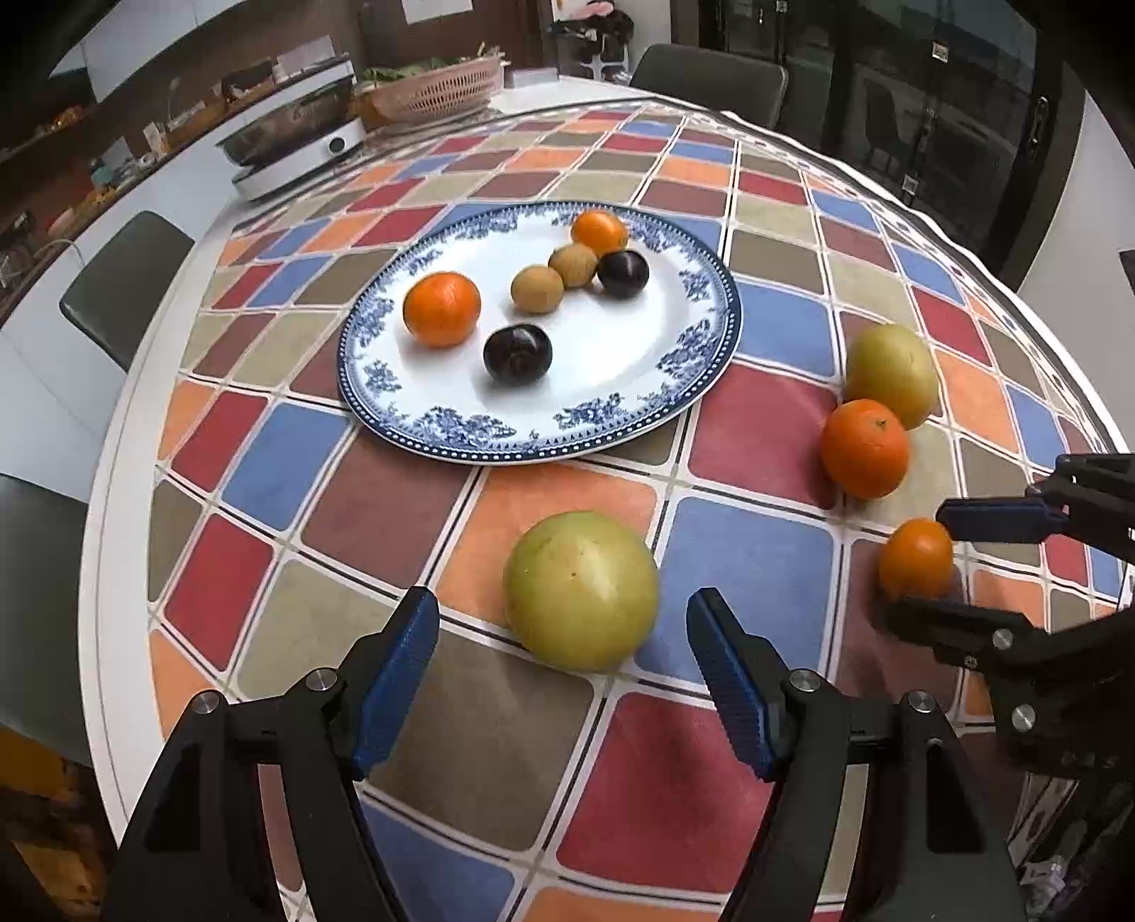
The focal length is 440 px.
### Do you think the small orange or the blue-and-white plate is closer to the camera?
A. the small orange B. the blue-and-white plate
A

### How wide is the yellow-green fruit, so I know how far to open the claw?
A. 4.4 centimetres B. 2.0 centimetres
A

### From where the camera stands, is the checkered cloth or the yellow-green fruit closer?
A. the checkered cloth B. the yellow-green fruit
B

